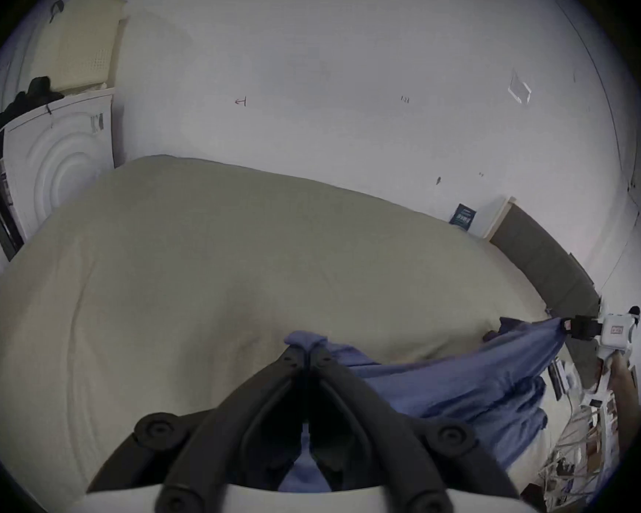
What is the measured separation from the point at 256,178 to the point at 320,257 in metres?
0.453

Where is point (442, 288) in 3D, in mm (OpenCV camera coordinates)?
(322, 83, 489)

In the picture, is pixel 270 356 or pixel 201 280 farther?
pixel 201 280

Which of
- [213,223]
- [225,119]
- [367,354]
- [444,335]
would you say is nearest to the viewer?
[367,354]

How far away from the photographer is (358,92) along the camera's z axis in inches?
25.99

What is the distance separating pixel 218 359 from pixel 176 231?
292mm

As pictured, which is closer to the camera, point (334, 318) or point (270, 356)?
point (270, 356)

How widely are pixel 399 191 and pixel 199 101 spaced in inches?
39.30

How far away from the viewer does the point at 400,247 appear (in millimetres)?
590

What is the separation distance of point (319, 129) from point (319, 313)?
745 millimetres

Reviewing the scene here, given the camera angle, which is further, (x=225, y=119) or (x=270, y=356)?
(x=225, y=119)

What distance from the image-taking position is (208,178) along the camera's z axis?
0.602m

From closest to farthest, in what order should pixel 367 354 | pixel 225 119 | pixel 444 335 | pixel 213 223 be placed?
1. pixel 367 354
2. pixel 444 335
3. pixel 213 223
4. pixel 225 119

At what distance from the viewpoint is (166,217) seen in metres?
0.388

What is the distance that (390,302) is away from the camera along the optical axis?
1.289ft

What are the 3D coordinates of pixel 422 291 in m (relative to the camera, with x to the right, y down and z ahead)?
(0.240, 0.081, 0.452)

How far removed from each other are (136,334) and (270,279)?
23.3 centimetres

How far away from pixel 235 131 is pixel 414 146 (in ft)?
2.579

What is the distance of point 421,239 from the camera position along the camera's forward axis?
2.272ft

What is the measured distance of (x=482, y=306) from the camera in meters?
0.490

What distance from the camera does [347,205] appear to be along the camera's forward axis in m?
0.723

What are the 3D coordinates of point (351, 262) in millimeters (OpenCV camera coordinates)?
(68, 13, 457)

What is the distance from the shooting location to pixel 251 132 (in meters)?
0.731
